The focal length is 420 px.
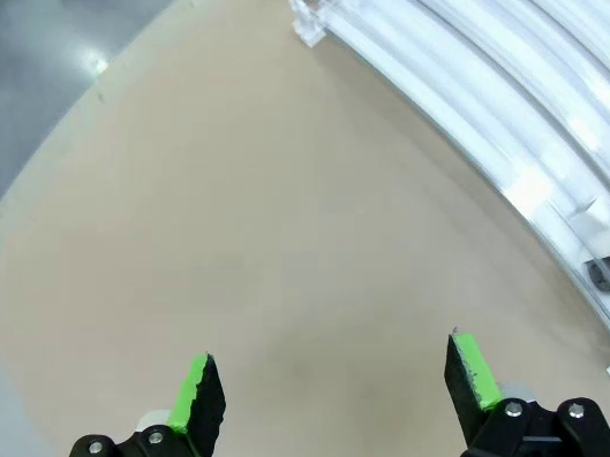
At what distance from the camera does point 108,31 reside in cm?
147.0

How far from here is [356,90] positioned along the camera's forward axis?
1.002 feet

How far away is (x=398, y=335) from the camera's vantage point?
0.929 feet

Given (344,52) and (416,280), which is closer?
(416,280)

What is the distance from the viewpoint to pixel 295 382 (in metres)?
0.296

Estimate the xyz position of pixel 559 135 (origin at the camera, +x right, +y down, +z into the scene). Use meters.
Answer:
(0.187, -0.069, 0.263)

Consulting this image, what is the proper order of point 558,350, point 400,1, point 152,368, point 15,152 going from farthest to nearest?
point 15,152, point 152,368, point 400,1, point 558,350

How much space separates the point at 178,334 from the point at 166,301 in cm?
2.9

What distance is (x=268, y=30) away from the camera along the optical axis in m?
0.328

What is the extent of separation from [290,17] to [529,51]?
0.652 ft

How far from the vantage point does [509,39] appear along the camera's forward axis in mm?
278

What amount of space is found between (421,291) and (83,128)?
34.4cm

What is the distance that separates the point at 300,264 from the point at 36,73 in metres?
1.908

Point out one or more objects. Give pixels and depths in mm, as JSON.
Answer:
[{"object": "rack", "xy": [484, 60], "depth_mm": 281}]

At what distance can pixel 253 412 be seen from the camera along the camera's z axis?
30.2cm

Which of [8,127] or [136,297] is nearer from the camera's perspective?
[136,297]

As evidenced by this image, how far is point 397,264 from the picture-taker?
0.944 feet

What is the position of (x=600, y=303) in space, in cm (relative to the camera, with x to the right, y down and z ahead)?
(21.2, 5.2, 24.4)
